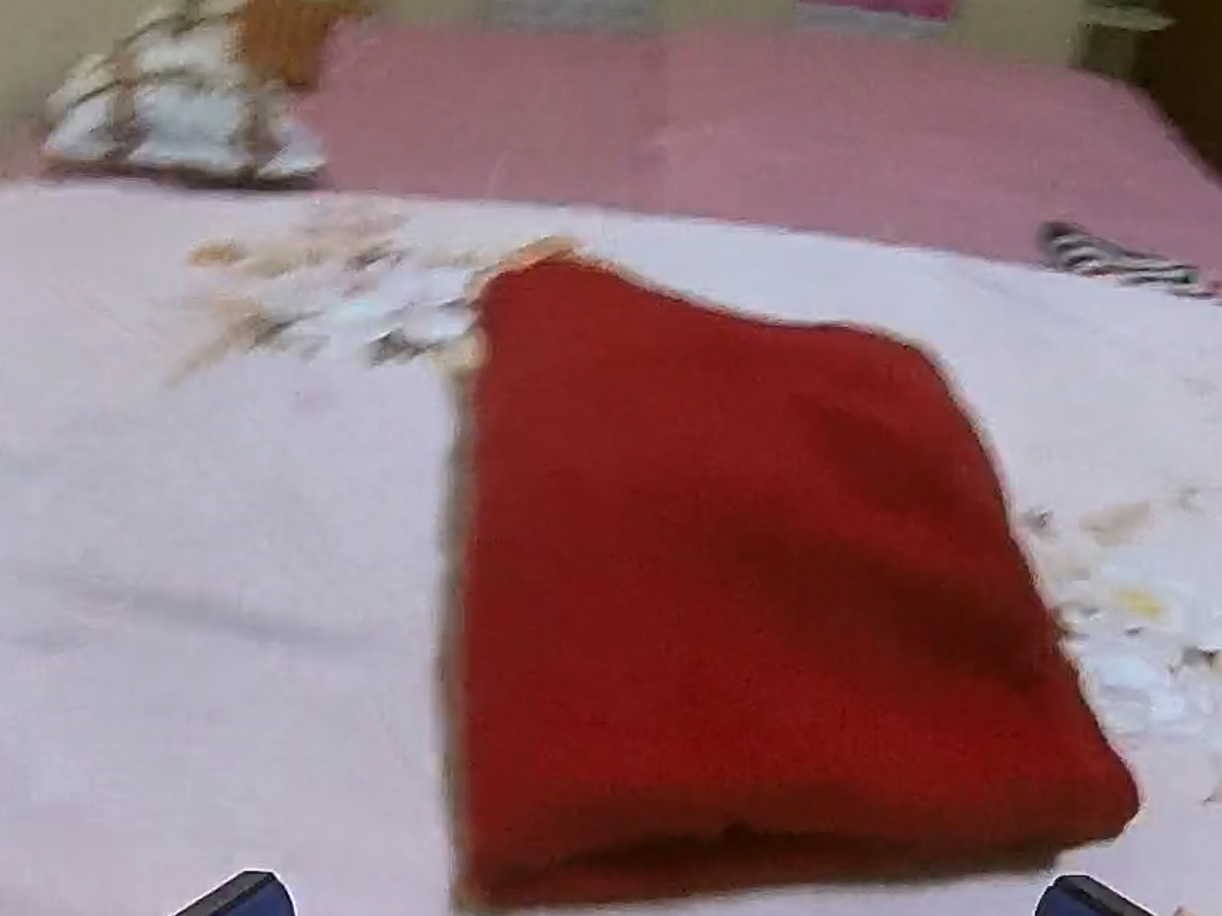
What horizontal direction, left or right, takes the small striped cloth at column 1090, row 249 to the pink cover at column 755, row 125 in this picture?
Left.
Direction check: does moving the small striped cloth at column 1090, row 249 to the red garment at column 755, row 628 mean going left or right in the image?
Left.
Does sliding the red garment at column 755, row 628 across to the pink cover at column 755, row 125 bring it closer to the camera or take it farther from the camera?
Farther.
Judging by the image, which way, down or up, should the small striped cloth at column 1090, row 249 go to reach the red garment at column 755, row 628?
Down.
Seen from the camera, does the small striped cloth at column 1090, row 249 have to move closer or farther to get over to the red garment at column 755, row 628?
Closer.
